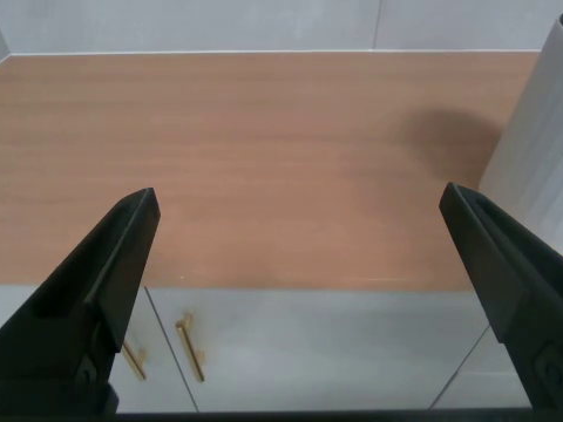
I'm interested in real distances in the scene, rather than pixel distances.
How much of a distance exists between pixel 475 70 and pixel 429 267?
0.526m

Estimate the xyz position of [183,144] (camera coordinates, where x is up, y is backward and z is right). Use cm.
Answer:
(9.5, -54.3, -14.1)

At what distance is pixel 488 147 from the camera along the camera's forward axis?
21.11 inches

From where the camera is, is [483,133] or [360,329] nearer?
[360,329]

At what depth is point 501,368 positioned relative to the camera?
1.767 ft

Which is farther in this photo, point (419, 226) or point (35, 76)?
point (35, 76)

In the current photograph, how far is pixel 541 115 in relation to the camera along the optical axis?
13.07 inches

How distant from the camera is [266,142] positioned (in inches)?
21.45

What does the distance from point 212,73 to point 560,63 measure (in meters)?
0.561

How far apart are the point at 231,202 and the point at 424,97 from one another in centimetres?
40.0

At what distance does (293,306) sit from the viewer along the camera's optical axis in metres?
0.393

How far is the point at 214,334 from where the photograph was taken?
0.444 m

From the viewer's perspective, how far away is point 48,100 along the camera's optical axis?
2.108 feet

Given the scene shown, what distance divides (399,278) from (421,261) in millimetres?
34

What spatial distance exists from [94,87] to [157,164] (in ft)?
0.958

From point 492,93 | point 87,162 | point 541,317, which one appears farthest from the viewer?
point 492,93

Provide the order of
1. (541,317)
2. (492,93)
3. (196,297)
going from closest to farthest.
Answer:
(541,317) → (196,297) → (492,93)

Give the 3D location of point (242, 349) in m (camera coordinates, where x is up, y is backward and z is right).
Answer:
(-0.175, -0.476, -0.050)

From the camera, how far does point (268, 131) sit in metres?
0.566

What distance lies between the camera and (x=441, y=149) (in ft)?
1.756

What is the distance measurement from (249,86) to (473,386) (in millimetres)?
616

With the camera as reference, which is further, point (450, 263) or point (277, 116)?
point (277, 116)

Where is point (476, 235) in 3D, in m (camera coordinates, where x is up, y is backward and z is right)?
(-0.007, -0.109, 0.056)
